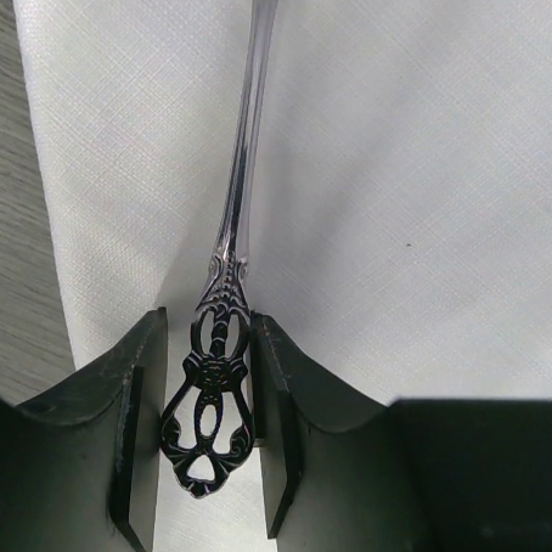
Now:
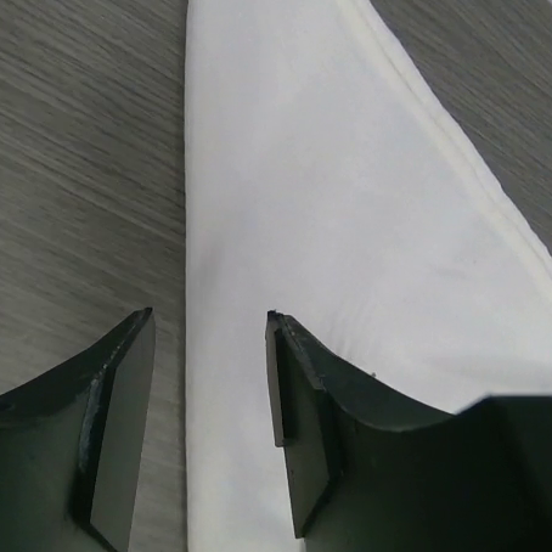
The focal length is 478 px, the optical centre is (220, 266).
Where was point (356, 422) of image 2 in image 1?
on the gripper
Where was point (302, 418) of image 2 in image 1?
on the gripper
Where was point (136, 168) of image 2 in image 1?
out of view
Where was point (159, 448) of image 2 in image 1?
out of view
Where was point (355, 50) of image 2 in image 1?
out of view
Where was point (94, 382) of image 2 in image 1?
on the gripper
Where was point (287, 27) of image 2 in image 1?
out of view
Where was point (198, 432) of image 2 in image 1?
out of view
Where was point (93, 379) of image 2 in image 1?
on the gripper
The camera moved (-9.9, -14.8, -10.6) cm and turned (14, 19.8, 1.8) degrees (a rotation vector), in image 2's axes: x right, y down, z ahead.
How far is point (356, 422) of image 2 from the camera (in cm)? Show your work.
In image 1: it moves with the camera, so can't triangulate
Depth by eye ≈ 6.1 cm
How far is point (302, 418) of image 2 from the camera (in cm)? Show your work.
In image 1: it moves with the camera, so can't triangulate
Depth by eye ≈ 9.7 cm
